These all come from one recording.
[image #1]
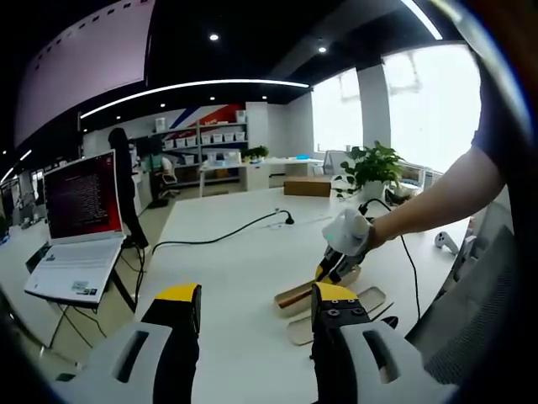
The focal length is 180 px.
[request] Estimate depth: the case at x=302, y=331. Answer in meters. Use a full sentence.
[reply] The camera's distance to the case at x=302, y=331 comes out to 0.267 meters.
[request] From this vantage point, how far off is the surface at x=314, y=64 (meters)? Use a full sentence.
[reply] The camera's distance to the surface at x=314, y=64 comes out to 3.023 meters.
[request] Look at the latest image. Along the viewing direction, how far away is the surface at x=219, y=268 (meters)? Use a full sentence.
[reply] Looking through the camera, the surface at x=219, y=268 is about 0.466 meters away.
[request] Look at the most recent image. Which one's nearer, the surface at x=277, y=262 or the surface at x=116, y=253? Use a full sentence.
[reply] Comparing the surface at x=277, y=262 and the surface at x=116, y=253, the smaller distance from the camera belongs to the surface at x=116, y=253.
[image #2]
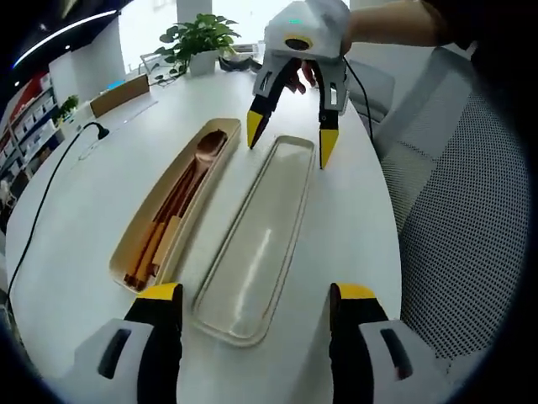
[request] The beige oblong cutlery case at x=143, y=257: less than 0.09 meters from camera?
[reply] nope
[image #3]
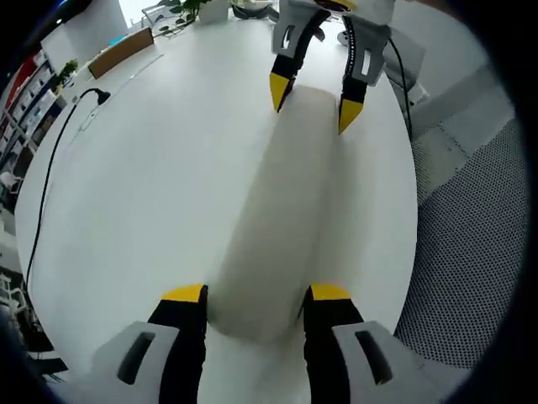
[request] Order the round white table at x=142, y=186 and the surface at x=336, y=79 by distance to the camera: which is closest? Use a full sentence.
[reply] Looking at the round white table at x=142, y=186 and the surface at x=336, y=79, the camera sits closer to the round white table at x=142, y=186.
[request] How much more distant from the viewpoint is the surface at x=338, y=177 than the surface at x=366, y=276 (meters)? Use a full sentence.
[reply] The surface at x=338, y=177 sits deeper in the scene than the surface at x=366, y=276, by 0.032 meters.
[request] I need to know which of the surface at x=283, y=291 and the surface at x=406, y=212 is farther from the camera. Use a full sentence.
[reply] Of the pair the surface at x=283, y=291 and the surface at x=406, y=212, the one farther out is the surface at x=406, y=212.
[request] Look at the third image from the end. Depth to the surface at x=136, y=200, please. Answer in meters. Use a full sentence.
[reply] Relative to the camera, the surface at x=136, y=200 sits at a depth of 3.184 meters.
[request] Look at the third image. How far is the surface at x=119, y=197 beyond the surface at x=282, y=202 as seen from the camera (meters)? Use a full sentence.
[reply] Relative to the camera, the surface at x=119, y=197 is deeper than the surface at x=282, y=202 by 0.040 meters.
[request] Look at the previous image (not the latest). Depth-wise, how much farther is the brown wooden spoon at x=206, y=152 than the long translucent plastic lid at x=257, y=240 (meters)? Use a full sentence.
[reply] From the viewpoint, the brown wooden spoon at x=206, y=152 is farther than the long translucent plastic lid at x=257, y=240 by approximately 0.047 meters.
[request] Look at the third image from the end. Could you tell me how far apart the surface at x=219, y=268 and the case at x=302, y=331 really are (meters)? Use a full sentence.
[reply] The real-world distance between the surface at x=219, y=268 and the case at x=302, y=331 is approximately 0.286 meters.
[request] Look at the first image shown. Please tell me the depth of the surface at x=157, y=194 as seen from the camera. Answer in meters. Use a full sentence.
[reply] The depth at the surface at x=157, y=194 is 4.110 meters.
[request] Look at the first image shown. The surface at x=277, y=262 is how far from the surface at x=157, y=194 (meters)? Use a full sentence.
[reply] A straight line from the surface at x=157, y=194 to the surface at x=277, y=262 would be 4.654 meters long.
